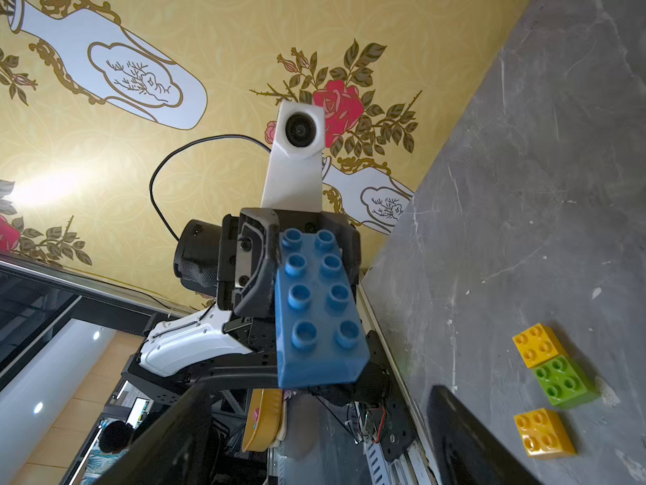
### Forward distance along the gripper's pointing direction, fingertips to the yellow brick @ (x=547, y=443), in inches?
3.1 in.

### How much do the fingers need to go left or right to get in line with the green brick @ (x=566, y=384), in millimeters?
Right 221 mm.

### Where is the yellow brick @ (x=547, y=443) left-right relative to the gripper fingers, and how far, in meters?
Right 0.202 m.

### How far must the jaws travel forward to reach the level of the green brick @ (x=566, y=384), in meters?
0.101 m.

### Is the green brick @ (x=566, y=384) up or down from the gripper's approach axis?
Down.

